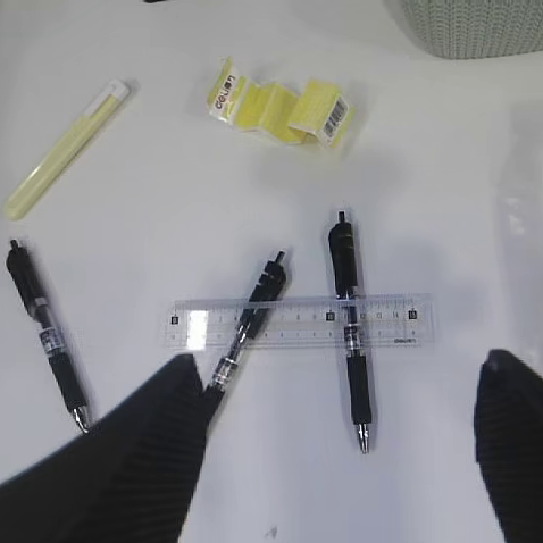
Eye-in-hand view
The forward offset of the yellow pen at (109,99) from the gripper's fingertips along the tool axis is 32.8 centimetres.
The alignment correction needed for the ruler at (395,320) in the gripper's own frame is 4.0 centimetres right and 10.6 centimetres down.
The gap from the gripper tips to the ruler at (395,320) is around 22.2 centimetres.
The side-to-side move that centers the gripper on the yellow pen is 16.0 centimetres left.
